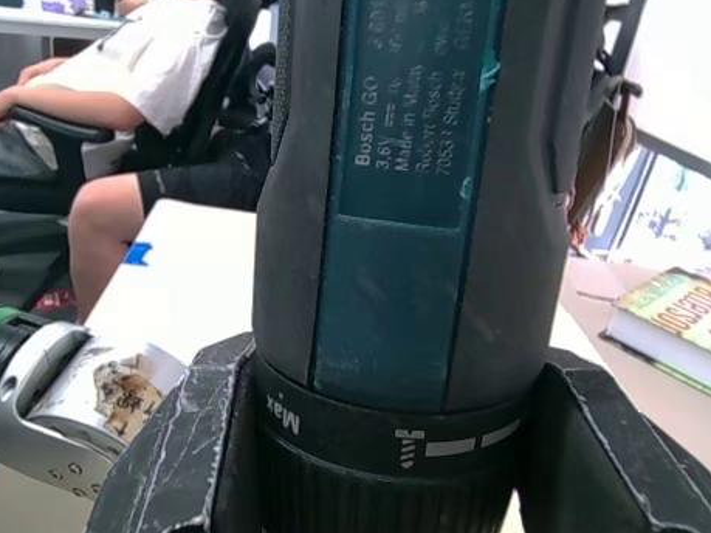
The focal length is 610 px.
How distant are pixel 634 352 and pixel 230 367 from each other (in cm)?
48.6

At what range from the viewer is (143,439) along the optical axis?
0.211ft

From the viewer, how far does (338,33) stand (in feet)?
0.203

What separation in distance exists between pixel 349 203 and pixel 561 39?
0.088 ft

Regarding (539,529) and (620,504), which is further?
(539,529)

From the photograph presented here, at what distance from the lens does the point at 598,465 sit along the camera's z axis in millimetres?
64

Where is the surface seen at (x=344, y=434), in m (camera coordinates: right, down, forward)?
(-0.001, 0.019, 0.069)

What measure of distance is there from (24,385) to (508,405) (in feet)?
0.675

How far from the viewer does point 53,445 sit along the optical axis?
213 mm

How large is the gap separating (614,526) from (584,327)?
19.43 inches

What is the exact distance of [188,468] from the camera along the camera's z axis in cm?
6.0

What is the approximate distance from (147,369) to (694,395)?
40.7cm

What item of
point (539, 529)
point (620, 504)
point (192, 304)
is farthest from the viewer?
point (192, 304)

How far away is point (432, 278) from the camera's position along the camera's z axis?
64 millimetres

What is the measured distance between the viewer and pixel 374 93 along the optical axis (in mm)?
62

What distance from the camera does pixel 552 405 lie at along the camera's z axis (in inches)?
3.01

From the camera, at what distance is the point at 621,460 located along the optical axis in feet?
0.204

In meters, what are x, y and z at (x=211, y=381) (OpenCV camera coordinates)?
(-0.017, 0.014, 0.072)

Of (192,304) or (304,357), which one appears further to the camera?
(192,304)

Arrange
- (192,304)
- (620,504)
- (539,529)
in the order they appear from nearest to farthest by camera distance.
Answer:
(620,504)
(539,529)
(192,304)

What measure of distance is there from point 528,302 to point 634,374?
452 mm

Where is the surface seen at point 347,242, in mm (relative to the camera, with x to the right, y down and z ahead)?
(-1, -3, 65)
